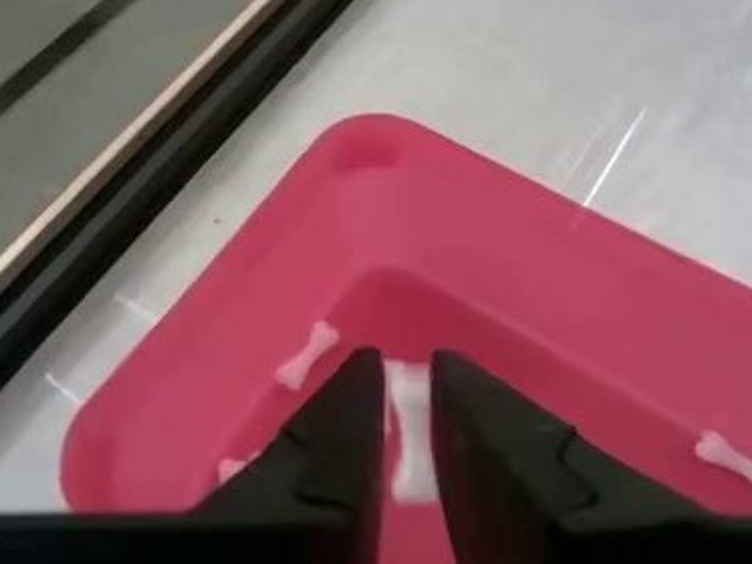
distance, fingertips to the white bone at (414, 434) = 97 mm
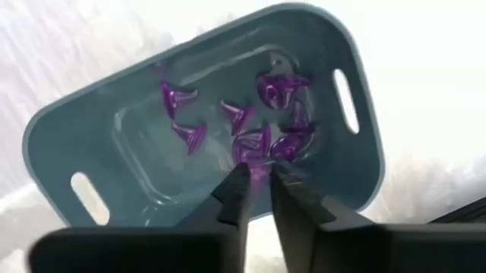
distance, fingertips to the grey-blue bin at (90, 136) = 105 mm
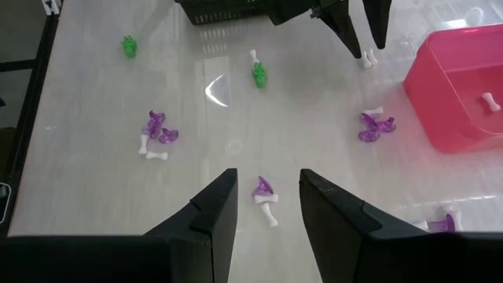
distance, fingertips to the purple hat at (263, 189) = 168 mm
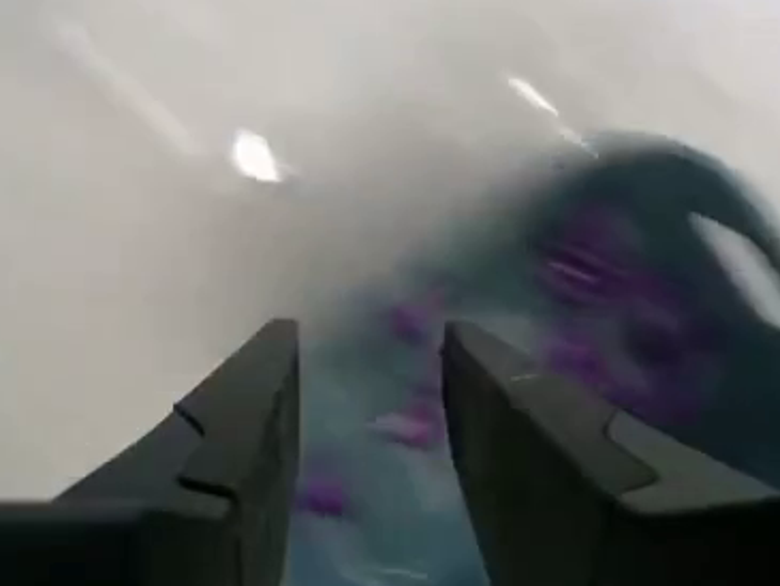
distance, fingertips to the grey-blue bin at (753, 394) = 119 mm
